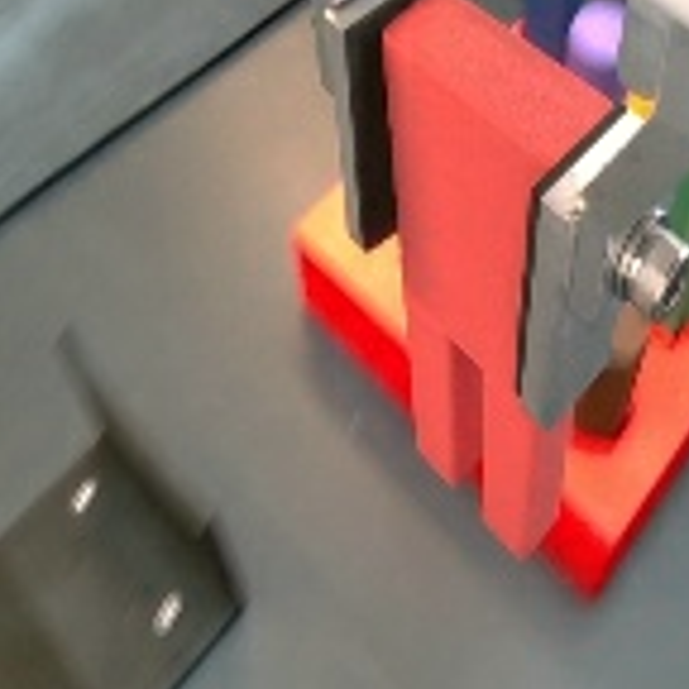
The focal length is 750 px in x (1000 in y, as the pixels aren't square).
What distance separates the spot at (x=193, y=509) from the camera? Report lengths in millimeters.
345 millimeters
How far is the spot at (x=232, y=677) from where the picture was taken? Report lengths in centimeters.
37.6 centimeters
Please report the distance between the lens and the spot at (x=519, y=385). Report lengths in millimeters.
136 millimeters
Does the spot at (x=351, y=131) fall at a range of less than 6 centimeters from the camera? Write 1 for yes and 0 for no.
0
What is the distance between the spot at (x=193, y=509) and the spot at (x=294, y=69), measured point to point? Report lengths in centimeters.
33.7 centimeters
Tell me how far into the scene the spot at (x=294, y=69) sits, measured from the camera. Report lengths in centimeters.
60.2 centimeters
